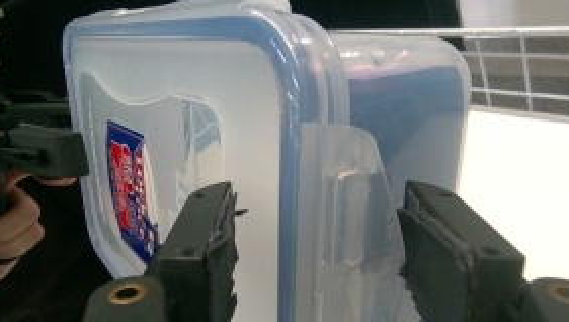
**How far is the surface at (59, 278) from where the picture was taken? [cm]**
approximately 122.7 centimeters

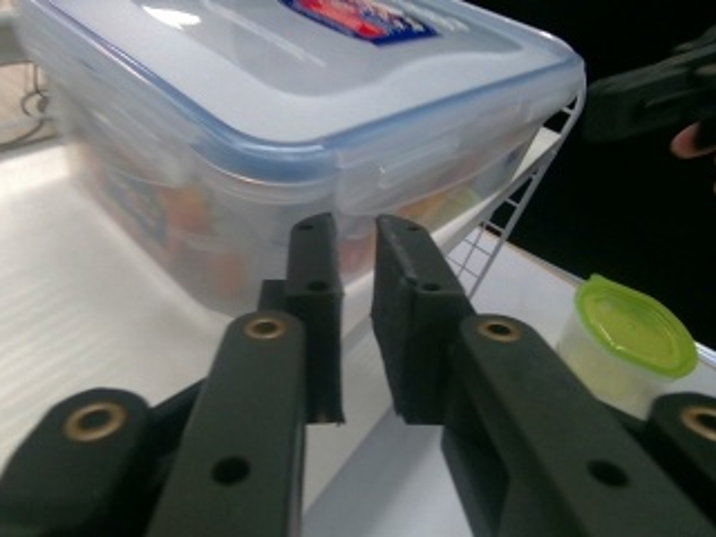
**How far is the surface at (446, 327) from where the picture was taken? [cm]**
approximately 8.1 centimeters

